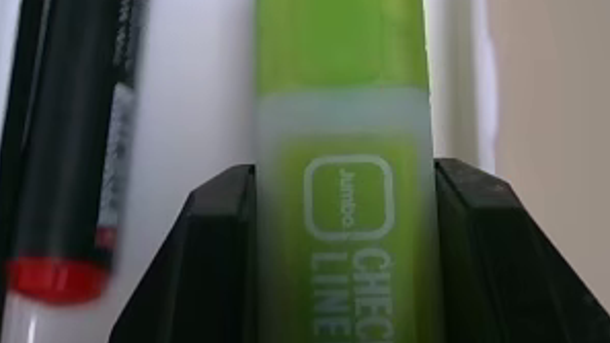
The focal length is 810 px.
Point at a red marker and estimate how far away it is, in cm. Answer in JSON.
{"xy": [91, 15], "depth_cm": 14.8}
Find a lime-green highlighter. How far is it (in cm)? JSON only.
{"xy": [339, 79], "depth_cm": 11.0}
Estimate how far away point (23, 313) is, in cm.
14.2
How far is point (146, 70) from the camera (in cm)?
15.7
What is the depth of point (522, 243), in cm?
9.5
